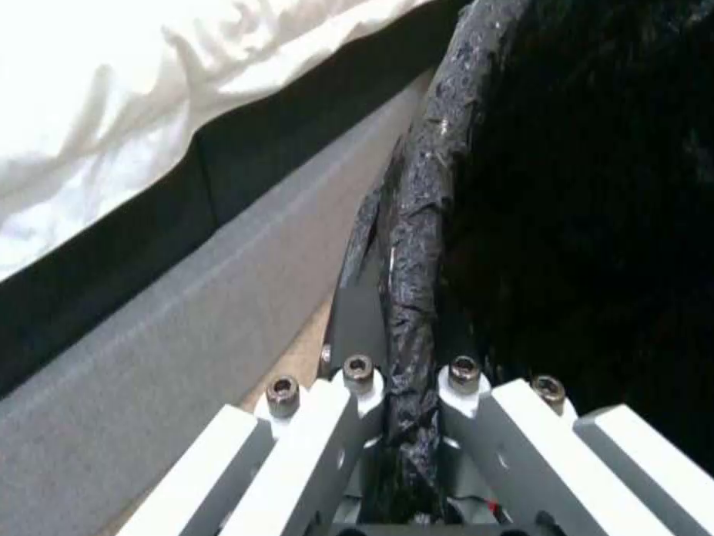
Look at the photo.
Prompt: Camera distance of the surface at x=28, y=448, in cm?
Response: Approximately 33.1cm.

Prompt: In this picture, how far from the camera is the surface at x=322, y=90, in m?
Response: Approximately 0.525m.

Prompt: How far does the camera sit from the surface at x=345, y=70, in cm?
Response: Approximately 55.1cm.

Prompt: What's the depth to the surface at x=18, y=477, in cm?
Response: Approximately 33.3cm.

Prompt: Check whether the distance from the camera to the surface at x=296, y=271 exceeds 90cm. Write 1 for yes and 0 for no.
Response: 0

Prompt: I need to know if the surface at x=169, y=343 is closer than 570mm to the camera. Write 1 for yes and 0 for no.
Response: 1

